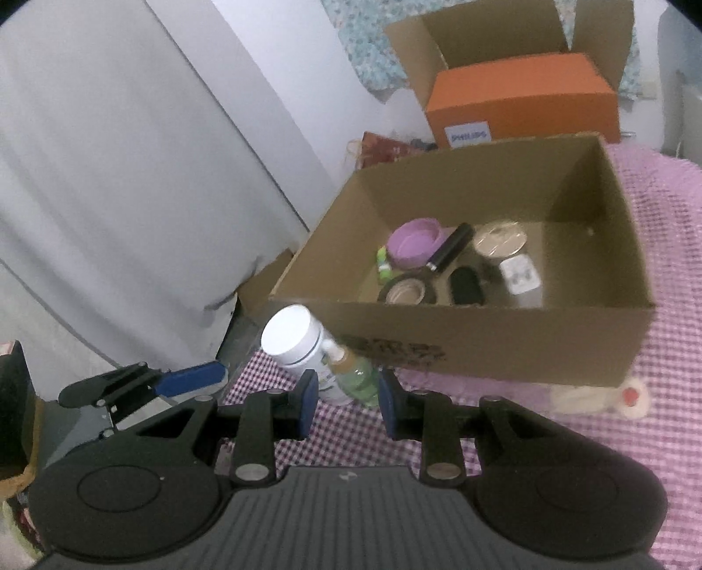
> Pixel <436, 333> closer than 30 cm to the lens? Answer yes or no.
yes
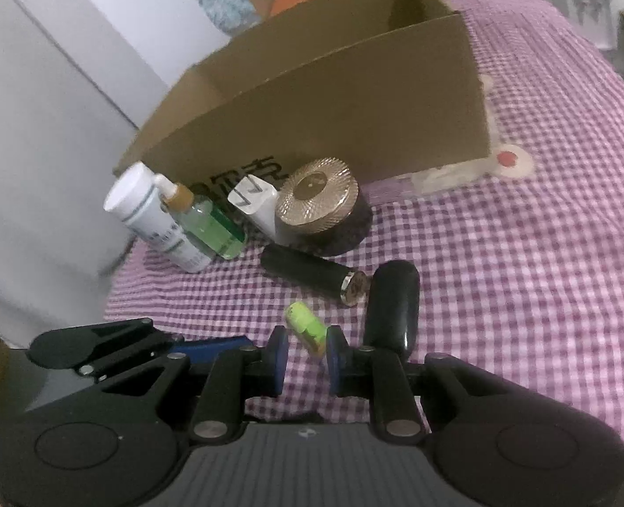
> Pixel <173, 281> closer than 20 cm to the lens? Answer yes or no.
no
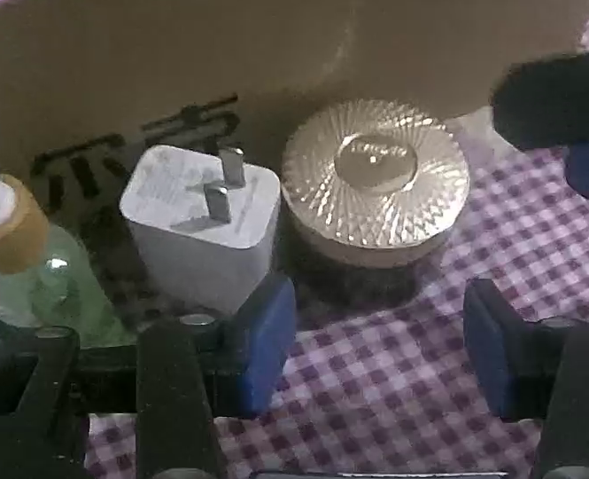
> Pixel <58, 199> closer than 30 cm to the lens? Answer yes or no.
yes
